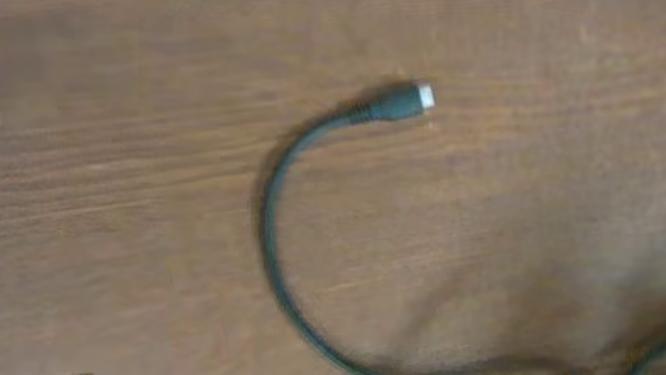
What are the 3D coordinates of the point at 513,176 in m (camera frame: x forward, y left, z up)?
(0.300, -0.101, 0.006)

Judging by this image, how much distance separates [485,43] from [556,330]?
0.166 meters

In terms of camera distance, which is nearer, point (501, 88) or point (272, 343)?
point (272, 343)

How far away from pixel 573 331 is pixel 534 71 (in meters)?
0.149

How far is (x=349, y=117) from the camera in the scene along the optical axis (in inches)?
11.67

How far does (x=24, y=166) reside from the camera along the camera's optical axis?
288 mm

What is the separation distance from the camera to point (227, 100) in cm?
29.7

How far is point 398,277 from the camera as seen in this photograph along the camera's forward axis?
29.0 cm

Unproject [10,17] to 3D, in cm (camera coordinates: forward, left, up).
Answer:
(29.6, 16.1, 8.5)

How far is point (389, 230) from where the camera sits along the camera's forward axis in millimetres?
293

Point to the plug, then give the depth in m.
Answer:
[418,97], 0.292 m

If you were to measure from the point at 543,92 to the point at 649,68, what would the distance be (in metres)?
0.070

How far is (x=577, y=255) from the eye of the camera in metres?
0.296

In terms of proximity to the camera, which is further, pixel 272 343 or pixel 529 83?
pixel 529 83

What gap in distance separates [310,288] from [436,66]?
0.140 meters

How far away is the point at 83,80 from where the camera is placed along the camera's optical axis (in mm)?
294

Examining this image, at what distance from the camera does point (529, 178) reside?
0.300 metres
